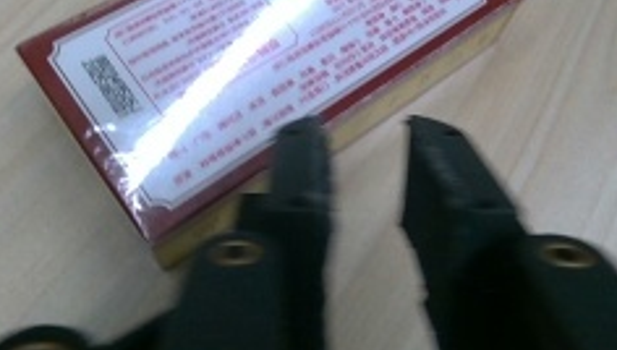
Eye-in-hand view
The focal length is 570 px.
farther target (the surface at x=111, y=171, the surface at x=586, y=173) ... the surface at x=586, y=173
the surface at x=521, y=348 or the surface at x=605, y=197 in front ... the surface at x=521, y=348
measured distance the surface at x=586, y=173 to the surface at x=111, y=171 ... 127 mm
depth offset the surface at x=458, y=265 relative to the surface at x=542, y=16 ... -103 mm
